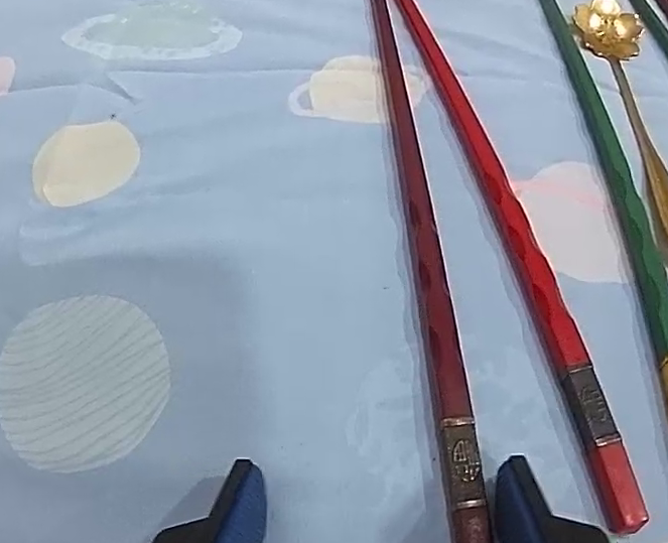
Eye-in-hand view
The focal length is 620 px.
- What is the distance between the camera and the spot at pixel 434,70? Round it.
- Looks like 19 cm.
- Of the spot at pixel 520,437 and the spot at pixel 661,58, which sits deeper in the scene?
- The spot at pixel 661,58 is further.
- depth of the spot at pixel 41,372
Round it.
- Roughly 14 cm from the viewpoint.
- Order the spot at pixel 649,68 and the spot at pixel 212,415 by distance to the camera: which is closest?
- The nearer one is the spot at pixel 212,415.
